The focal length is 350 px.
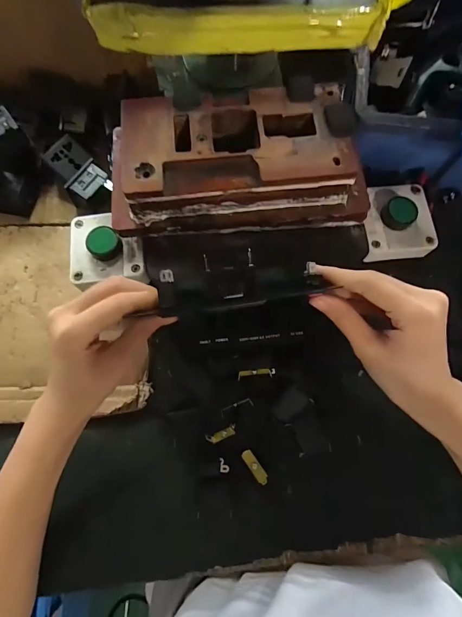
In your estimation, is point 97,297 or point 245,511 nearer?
point 97,297

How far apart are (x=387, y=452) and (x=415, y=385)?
0.109 m

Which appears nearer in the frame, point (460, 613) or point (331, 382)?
point (460, 613)

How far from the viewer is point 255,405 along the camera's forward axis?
0.314 m

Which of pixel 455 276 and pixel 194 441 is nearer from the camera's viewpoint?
pixel 194 441

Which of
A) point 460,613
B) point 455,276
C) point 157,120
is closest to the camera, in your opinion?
point 460,613

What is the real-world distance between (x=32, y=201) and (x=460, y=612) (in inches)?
19.08

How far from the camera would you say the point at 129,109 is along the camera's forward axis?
11.08 inches

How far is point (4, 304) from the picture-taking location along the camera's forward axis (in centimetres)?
34.9

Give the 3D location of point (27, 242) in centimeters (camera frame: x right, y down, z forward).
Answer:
(-21.6, -7.0, 36.8)

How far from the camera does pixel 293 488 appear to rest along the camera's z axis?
1.009 ft

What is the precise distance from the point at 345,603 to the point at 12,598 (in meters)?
0.232

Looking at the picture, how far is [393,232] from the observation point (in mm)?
316

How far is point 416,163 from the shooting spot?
0.353 metres

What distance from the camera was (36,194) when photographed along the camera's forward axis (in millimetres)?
376

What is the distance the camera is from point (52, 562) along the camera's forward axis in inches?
10.95

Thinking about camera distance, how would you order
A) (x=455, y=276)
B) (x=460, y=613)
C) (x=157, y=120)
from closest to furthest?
(x=460, y=613) < (x=157, y=120) < (x=455, y=276)

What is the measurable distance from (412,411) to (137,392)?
23.2 centimetres

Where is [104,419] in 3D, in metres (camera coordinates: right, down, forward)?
(-0.113, 0.099, 0.311)

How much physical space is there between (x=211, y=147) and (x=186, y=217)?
0.190 ft

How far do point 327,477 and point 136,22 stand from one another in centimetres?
34.8

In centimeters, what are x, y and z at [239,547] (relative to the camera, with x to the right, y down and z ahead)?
(0.7, 20.4, 29.7)

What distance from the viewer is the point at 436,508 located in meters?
0.301
